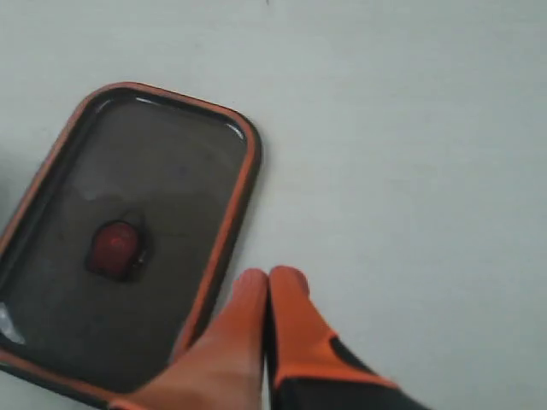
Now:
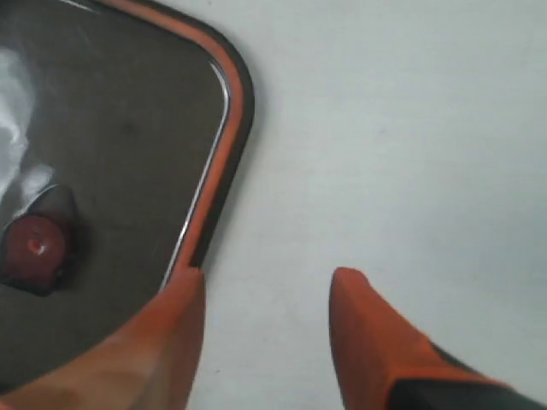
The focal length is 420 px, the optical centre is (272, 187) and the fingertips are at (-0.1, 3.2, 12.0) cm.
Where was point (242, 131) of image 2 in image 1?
[255, 162]
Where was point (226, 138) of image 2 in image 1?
[244, 166]
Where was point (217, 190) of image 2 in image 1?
[239, 200]
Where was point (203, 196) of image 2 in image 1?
[231, 205]
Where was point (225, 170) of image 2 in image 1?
[244, 188]
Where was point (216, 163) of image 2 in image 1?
[239, 181]
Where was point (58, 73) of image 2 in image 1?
[139, 141]
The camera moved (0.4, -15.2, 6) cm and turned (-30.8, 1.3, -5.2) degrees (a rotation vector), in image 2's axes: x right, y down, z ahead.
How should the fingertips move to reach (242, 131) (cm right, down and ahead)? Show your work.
Match in image 1: (255, 162)
Lens distortion: small
Without the rotation = (255, 162) rotated by (30.8, -1.3, 5.2) degrees = (255, -101)
Parallax in y = -101 - 131 = -232 px
Pixels from centre = -101 - 187 = -288 px
Depth = (focal length * move down - pixels from centre * move ahead) / parallax = (420 * (-15.2) - (-288) * 6) / (-232) = (-6384 - (-1728)) / (-232) = -4656 / (-232) = 20.1 cm
Right of the camera = (x - centre x) * depth / focal length = (242 - 272) * 20.1 / 420 = -1.4 cm
Down from the camera = (y - centre y) * depth / focal length = (131 - 187) * 20.1 / 420 = -2.7 cm
Offset = (right, down, depth) - fingertips = (-1.4, -2.7, 20.1) - (-0.1, 3.2, 12.0) = (-1.3, -5.9, 8.1) cm
Between the fingers? no
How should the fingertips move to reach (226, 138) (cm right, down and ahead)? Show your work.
Match in image 1: (244, 166)
Lens distortion: small
Without the rotation = (244, 166) rotated by (30.8, -1.3, 5.2) degrees = (242, -96)
Parallax in y = -96 - 138 = -234 px
Pixels from centre = -96 - 187 = -283 px
Depth = (focal length * move down - pixels from centre * move ahead) / parallax = (420 * (-15.2) - (-283) * 6) / (-234) = (-6384 - (-1698)) / (-234) = -4686 / (-234) = 20.0 cm
Right of the camera = (x - centre x) * depth / focal length = (226 - 272) * 20.0 / 420 = -2.2 cm
Down from the camera = (y - centre y) * depth / focal length = (138 - 187) * 20.0 / 420 = -2.3 cm
Offset = (right, down, depth) - fingertips = (-2.2, -2.3, 20.0) - (-0.1, 3.2, 12.0) = (-2.1, -5.5, 8.0) cm
Between the fingers? no
